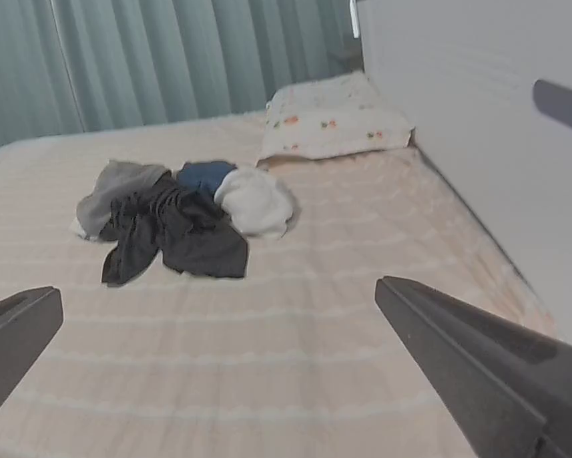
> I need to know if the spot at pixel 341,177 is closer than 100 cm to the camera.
yes
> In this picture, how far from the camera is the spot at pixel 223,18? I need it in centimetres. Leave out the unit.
153.5
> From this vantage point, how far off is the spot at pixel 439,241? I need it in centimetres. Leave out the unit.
59.4
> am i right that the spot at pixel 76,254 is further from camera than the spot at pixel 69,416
yes
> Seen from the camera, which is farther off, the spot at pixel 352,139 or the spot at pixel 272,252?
spot at pixel 352,139
